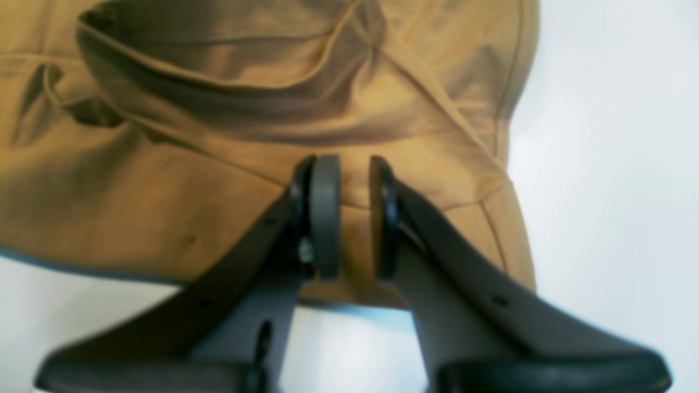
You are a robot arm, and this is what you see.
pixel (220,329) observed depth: 5.2 centimetres
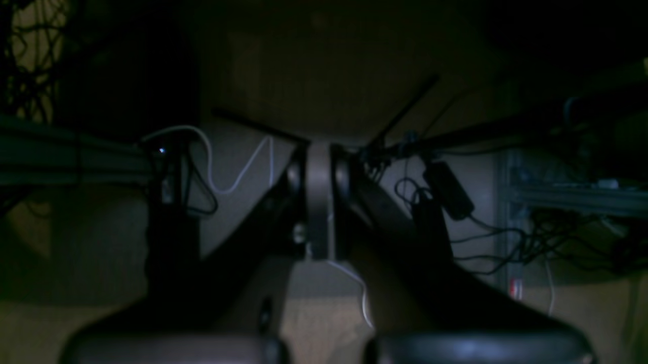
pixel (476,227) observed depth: 95.6 centimetres
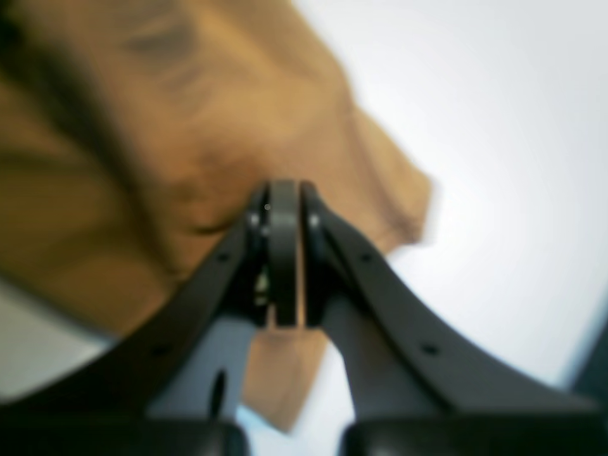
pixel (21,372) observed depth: 13.7 centimetres
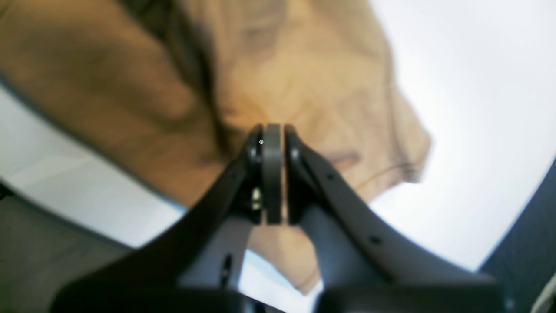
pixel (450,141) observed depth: 26.0 centimetres
